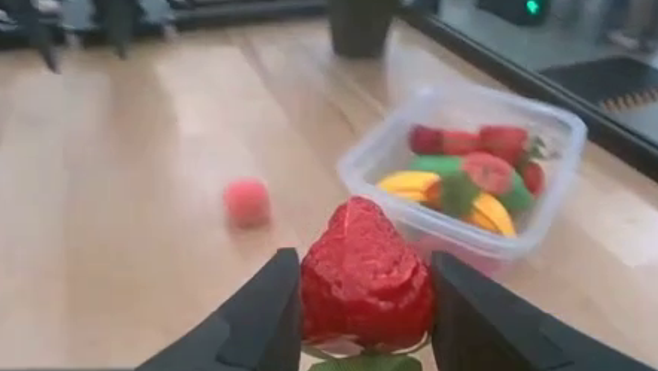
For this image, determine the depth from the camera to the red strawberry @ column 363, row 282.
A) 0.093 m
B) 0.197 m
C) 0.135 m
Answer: A
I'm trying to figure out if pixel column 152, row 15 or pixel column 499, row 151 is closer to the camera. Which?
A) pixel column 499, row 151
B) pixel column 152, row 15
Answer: A
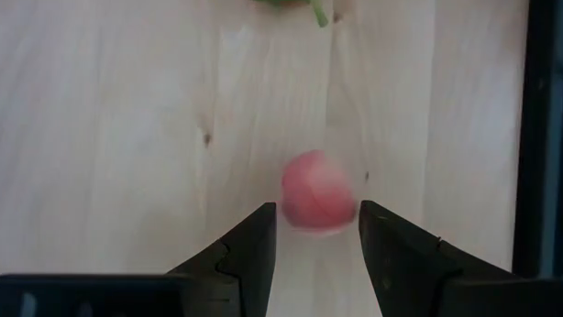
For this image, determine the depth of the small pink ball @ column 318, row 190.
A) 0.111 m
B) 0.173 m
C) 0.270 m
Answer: A
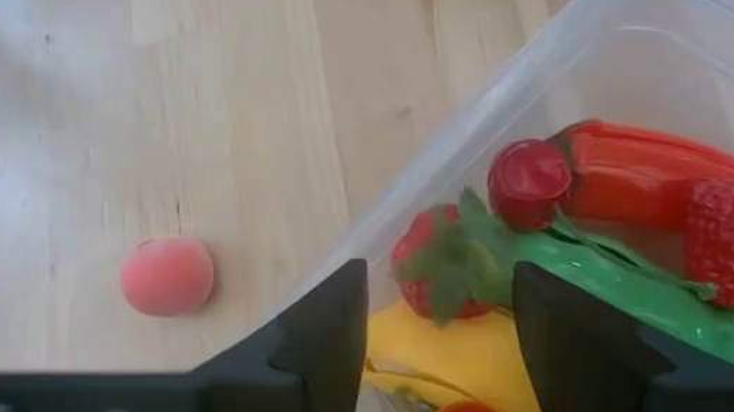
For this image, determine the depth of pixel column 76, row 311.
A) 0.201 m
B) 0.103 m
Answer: A
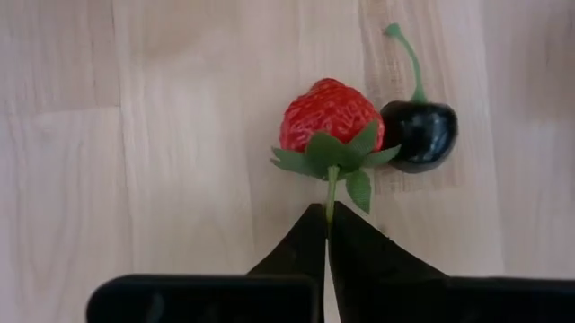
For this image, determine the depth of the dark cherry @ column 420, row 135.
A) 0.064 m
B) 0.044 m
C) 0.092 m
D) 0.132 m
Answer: C
